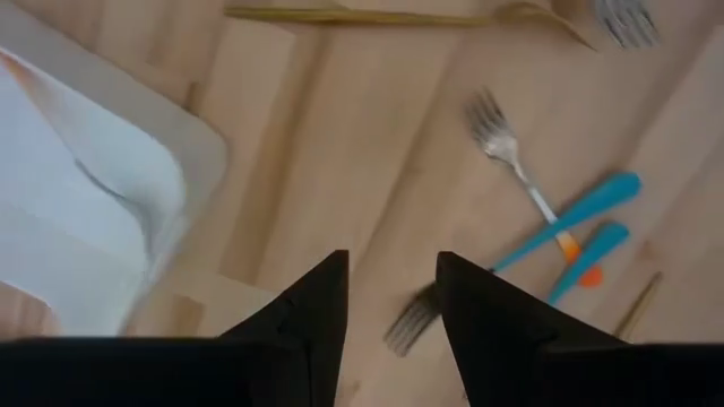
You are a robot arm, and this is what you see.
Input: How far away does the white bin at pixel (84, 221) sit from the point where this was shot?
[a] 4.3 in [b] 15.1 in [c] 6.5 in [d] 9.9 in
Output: d
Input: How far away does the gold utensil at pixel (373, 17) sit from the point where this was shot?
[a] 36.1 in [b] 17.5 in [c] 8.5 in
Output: c
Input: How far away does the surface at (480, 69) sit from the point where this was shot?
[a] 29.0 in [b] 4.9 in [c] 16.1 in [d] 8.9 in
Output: d
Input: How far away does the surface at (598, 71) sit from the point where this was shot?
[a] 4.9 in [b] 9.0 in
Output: b
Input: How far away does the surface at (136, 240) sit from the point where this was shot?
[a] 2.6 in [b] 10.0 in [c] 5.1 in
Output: b
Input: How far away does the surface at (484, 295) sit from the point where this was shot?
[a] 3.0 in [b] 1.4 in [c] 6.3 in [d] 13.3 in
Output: a
